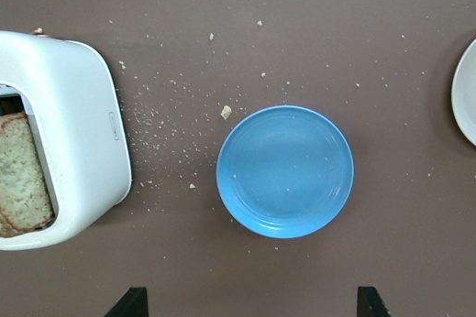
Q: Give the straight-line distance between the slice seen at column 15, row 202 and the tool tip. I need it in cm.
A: roughly 27 centimeters
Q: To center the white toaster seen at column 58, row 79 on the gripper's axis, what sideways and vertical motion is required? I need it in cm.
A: 21 centimeters to the left, 13 centimeters up
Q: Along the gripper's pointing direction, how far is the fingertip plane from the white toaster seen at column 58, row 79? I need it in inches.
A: roughly 8 inches
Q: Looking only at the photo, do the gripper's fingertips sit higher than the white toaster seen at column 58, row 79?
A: no
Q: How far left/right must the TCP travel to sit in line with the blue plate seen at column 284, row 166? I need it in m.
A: 0.02 meters to the right
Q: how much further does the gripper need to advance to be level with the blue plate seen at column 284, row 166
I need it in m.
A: roughly 0.37 meters
